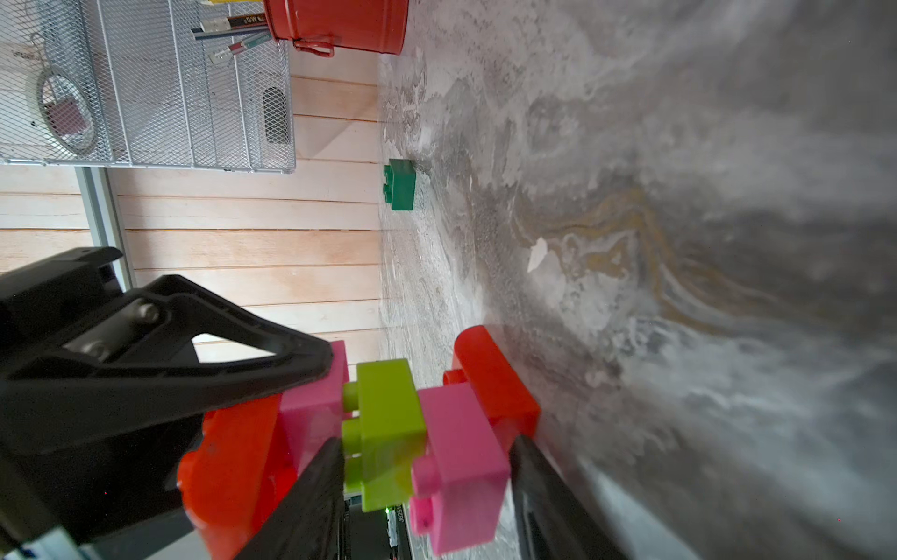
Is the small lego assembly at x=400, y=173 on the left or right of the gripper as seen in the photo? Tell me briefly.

Left!

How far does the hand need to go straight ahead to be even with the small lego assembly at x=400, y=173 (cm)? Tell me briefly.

Around 20.6 centimetres forward.

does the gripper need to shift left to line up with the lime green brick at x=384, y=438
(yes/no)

yes

